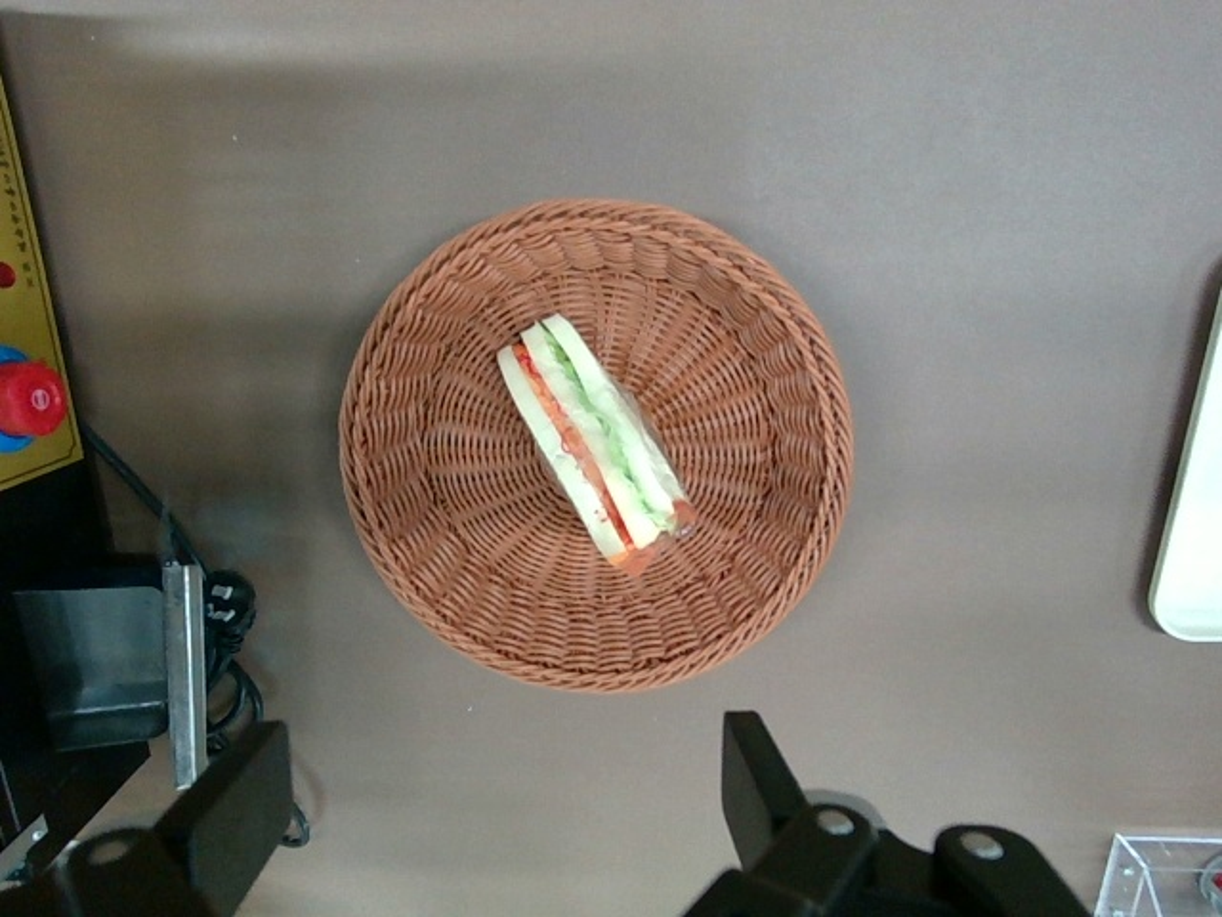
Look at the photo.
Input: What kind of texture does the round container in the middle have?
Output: A woven, wicker-like texture
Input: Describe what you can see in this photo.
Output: A round brown basket holding a wrapped sandwich sits on a plain grey-brown surface. On the left are a yellow panel with a red button and some black cables, and the edge of a white object shows on the right. Black gripper parts reach in from the bottom.
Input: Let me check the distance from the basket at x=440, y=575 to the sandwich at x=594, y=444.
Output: About 159 mm.
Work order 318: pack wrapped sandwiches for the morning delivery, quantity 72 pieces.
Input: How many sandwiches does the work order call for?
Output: 72 pieces
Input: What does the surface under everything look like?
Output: A plain, smooth grey-brown surface
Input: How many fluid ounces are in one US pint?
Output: 16 fluid ounces
